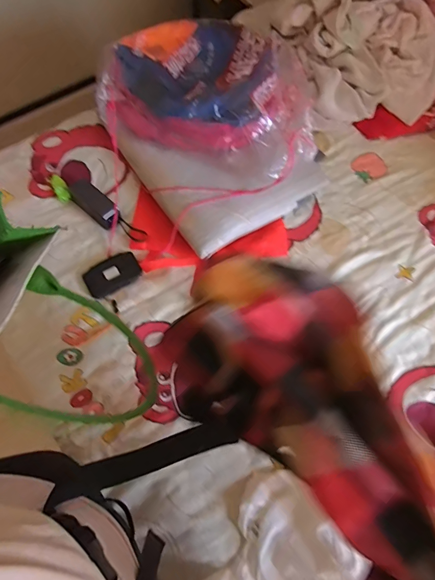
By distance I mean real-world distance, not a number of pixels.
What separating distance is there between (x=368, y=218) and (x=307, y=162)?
0.23 m

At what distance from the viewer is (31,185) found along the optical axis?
0.94 m

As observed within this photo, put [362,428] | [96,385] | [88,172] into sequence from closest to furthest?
[362,428]
[96,385]
[88,172]

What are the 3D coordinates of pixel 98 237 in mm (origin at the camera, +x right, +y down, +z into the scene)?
(-281, -123, 914)

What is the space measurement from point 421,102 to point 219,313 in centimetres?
96.9

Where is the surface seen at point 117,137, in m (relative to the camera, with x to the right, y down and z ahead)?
(-0.235, -0.359, 0.913)

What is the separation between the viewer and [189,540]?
0.70 metres

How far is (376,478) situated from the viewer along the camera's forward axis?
1.130 ft

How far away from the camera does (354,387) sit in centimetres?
38.9

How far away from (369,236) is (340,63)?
1.578 ft

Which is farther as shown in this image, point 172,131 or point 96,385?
point 172,131

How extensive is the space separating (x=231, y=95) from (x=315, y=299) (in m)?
0.57

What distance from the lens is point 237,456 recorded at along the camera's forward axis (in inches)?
29.36

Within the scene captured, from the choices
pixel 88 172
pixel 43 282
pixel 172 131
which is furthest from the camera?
pixel 88 172

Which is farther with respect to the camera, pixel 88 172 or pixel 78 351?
pixel 88 172

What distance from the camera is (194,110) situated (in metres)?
0.80

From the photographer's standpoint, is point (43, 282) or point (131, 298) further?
point (131, 298)

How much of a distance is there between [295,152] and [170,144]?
0.977 ft

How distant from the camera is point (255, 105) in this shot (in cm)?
79.0

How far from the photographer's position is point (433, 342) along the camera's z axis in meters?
0.86

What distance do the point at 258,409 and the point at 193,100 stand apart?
643 millimetres

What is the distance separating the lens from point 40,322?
0.85 m

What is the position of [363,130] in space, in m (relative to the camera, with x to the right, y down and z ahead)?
(0.392, -0.426, 1.039)
